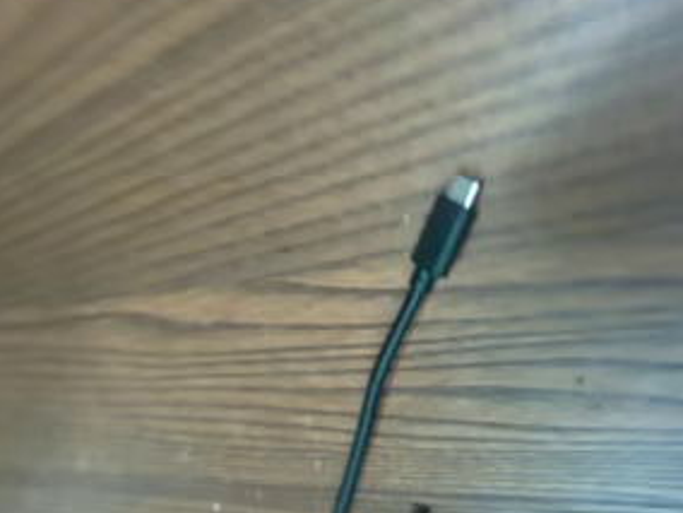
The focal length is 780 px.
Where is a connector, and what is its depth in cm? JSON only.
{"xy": [453, 208], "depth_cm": 20.9}
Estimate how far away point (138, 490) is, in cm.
31.9
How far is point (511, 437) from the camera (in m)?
0.225
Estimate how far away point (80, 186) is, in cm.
28.6
